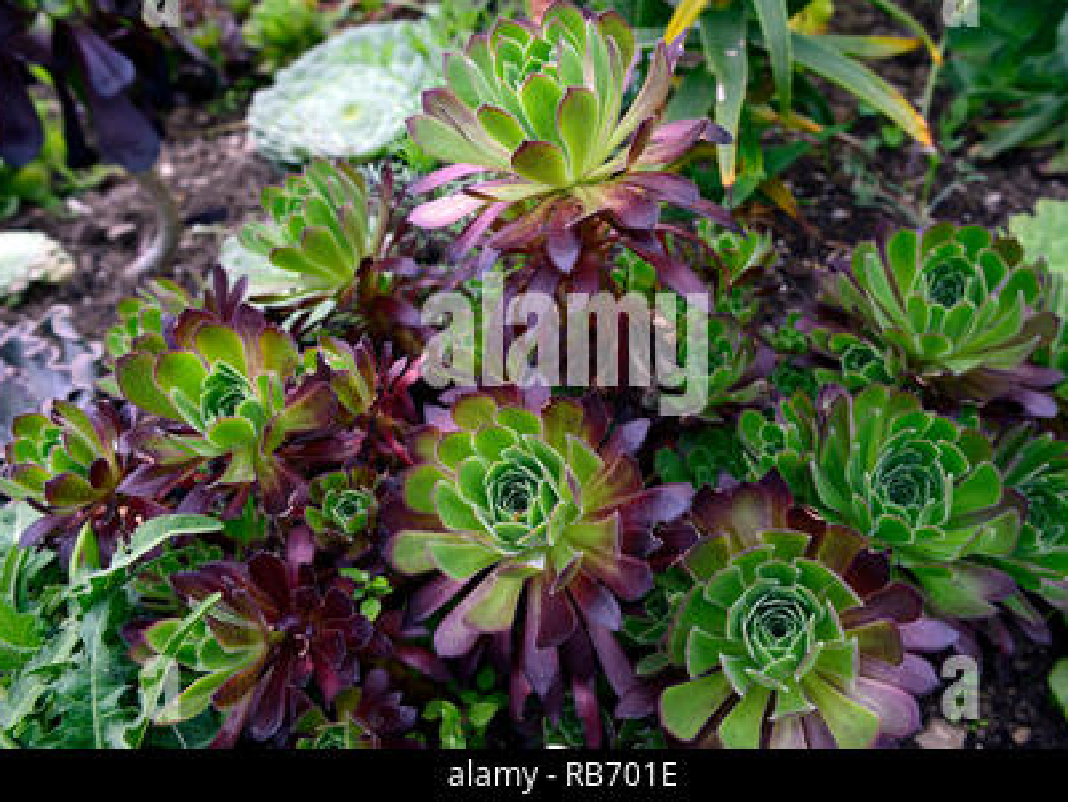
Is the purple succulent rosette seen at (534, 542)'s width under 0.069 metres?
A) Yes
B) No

B

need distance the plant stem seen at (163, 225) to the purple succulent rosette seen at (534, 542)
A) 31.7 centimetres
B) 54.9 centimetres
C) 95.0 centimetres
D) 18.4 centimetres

B

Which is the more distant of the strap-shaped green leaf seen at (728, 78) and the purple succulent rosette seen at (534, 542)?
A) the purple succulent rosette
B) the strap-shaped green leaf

B

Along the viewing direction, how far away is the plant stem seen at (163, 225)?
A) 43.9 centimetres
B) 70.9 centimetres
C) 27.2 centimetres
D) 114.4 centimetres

D

